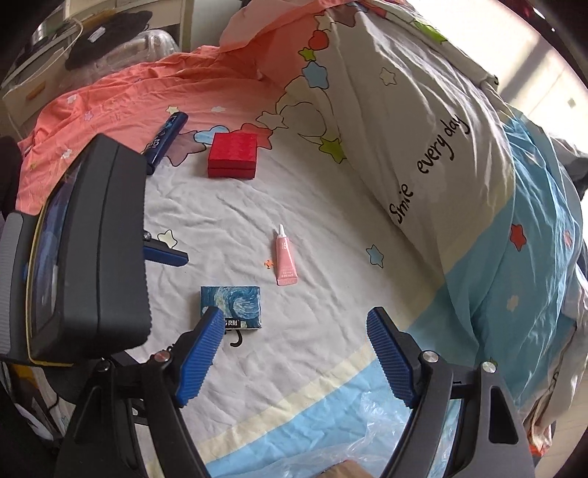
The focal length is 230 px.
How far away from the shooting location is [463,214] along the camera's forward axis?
227 mm

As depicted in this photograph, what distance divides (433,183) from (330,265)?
0.174 m

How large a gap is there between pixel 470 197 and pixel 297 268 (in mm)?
240

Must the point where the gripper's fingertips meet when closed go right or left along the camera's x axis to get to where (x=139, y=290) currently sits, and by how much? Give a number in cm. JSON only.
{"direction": "left", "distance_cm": 4.4}

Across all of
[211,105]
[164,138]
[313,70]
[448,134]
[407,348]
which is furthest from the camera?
[211,105]

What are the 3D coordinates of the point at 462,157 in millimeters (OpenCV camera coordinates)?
(214, -121, 210)

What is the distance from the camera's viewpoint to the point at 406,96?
22.8cm

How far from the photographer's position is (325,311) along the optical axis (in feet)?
0.832

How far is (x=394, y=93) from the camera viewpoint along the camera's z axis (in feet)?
0.776

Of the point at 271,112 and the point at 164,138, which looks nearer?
the point at 164,138

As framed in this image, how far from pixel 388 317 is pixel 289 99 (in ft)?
1.509

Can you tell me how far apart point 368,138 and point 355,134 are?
0.93 inches

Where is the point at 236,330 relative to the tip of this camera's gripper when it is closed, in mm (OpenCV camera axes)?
(-61, 45, 92)

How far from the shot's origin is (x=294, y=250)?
0.903ft

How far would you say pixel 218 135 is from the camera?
283mm

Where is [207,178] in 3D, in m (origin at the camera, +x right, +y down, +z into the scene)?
(-0.121, -0.103, 0.287)

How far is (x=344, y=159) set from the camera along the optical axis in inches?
14.31

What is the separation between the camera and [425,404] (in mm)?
50

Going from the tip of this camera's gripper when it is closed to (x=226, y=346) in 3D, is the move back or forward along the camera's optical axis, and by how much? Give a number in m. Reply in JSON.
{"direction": "forward", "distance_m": 0.084}

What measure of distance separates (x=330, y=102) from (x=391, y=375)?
38.4cm

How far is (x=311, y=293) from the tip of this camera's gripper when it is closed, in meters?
0.131

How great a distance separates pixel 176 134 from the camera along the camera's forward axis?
28.9 centimetres

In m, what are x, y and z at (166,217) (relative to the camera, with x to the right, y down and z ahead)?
(-0.162, -0.044, 0.251)

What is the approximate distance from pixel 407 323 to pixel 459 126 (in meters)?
0.277

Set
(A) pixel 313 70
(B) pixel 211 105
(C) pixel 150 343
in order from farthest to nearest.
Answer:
(B) pixel 211 105 → (A) pixel 313 70 → (C) pixel 150 343

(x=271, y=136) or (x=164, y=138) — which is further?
(x=271, y=136)

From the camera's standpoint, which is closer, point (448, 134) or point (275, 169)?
point (448, 134)
